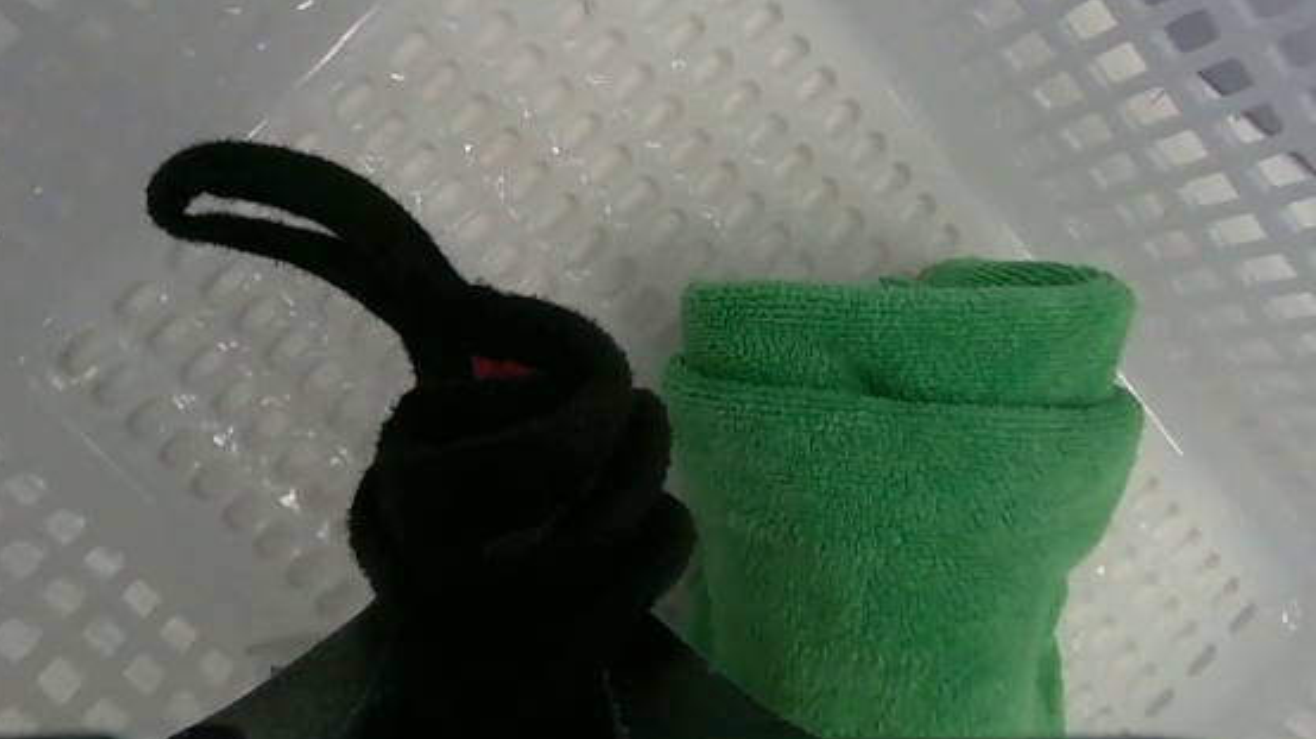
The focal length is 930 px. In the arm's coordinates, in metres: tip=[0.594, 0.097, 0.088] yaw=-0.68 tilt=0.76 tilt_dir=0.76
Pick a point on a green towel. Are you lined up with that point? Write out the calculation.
Green towel: pixel (906, 452)
Spot straight below the gripper: (520, 535)
Error right in the image ≈ 0.061 m
Error up in the image ≈ 0.014 m
Image right, in the arm's axes = (cos(yaw), sin(yaw)) = (cos(-0.68), sin(-0.68)) = (0.778, -0.629)
Image up, in the arm's axes = (-sin(yaw), cos(yaw)) = (0.629, 0.778)
Move = error right × image right + error up × image up = 0.061 × (0.778, -0.629) + 0.014 × (0.629, 0.778) = (0.056, -0.027) m
New position = tip + move = (0.594, 0.097) + (0.056, -0.027) = (0.650, 0.070) m
Length of the move = √(0.056² + (-0.027)²) = 0.062 m
Lined up (within 0.02 m)? 0.062 ≥ 0.02, so no
